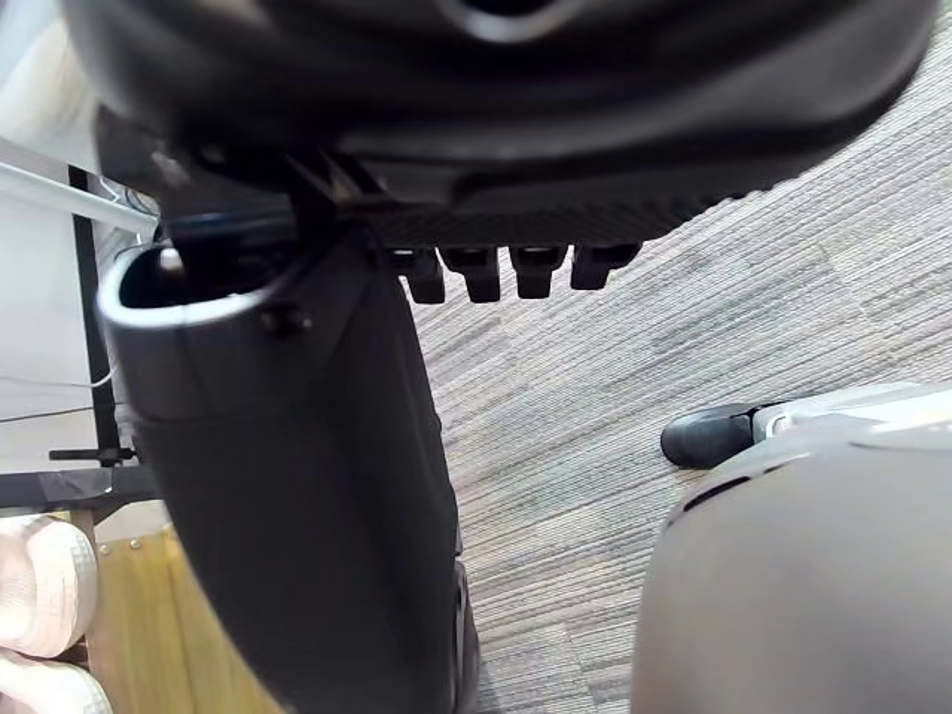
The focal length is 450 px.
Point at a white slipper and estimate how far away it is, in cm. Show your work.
Location: (48, 558)
Edge pixels: (49, 516), (49, 656)
Apparent size = 656 - 516 = 140 px
True size: about 8.7 cm
Distance from the camera = focal length * true size / apparent size = 450 * 8.7 / 140 = 28.0 cm
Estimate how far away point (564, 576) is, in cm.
60.5
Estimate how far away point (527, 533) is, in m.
0.635
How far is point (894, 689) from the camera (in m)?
0.082
